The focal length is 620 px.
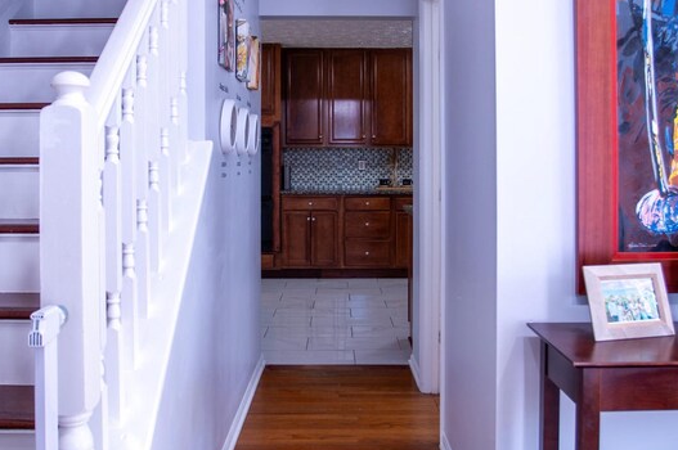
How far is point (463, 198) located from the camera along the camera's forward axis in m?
2.28

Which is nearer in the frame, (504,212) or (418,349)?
(504,212)

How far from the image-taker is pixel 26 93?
8.10 feet

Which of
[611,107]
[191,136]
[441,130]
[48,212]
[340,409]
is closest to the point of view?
[48,212]

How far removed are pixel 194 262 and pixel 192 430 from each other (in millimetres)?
521

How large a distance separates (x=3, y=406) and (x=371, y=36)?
19.2 ft

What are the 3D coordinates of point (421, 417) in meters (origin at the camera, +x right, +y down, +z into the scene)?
(0.41, 0.96, 3.11)

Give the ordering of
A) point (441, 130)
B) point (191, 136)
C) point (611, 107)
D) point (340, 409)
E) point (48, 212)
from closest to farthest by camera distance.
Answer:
point (48, 212)
point (611, 107)
point (191, 136)
point (441, 130)
point (340, 409)

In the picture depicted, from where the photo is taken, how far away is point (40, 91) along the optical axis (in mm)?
2469

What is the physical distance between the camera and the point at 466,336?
7.49 feet

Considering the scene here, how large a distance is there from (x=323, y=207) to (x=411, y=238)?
3.07 meters

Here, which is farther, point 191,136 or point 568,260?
point 191,136

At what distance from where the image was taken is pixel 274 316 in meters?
5.24

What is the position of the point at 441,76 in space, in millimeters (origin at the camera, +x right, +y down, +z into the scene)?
(440, -637, 2666)

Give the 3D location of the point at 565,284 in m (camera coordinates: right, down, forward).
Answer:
(0.67, 0.18, 1.85)

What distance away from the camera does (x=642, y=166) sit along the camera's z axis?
1.82 metres

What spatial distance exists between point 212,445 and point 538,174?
4.92 ft

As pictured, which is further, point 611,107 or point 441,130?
point 441,130

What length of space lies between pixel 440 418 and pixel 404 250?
4.33 metres

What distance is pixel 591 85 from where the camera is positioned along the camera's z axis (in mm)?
1802

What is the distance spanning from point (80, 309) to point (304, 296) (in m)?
5.10

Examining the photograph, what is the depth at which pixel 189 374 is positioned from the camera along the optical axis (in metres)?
1.86

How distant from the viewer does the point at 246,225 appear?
3247mm
